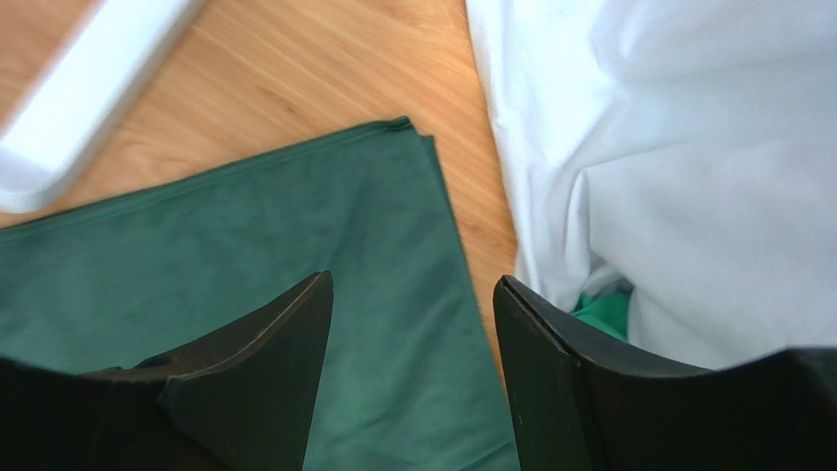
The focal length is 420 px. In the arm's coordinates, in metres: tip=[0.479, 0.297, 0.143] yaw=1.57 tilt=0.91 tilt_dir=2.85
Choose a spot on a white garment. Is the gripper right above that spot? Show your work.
White garment: pixel (688, 147)
Where the gripper would land: (346, 257)
Offset right in the image ≈ 0.199 m
Offset up in the image ≈ 0.067 m
Image right, in the arm's axes = (cos(yaw), sin(yaw)) = (cos(1.57), sin(1.57)) = (0.001, 1.000)
Image up, in the arm's axes = (-sin(yaw), cos(yaw)) = (-1.000, 0.001)
Move = offset right × image right + offset up × image up = 0.199 × (0.001, 1.000) + 0.067 × (-1.000, 0.001) = (-0.067, 0.199) m
New position = tip + move = (0.479, 0.297) + (-0.067, 0.199) = (0.412, 0.496) m
Distance to move = √((-0.067)² + 0.199²) = 0.210 m
Lined up (within 0.02 m)? 0.210 ≥ 0.02, so no
